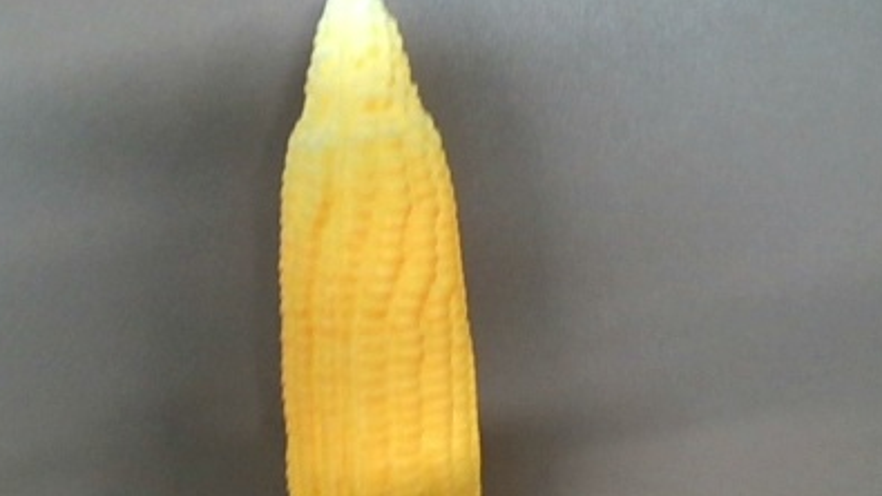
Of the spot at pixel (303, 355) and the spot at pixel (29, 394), the spot at pixel (303, 355) is higher.
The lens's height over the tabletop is twenty-three centimetres.
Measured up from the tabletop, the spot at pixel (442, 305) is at three centimetres.
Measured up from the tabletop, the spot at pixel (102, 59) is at zero centimetres.
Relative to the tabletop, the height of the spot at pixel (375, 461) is four centimetres.
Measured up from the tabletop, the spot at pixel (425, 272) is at three centimetres.
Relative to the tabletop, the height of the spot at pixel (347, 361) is four centimetres.
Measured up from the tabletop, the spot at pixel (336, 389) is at four centimetres.
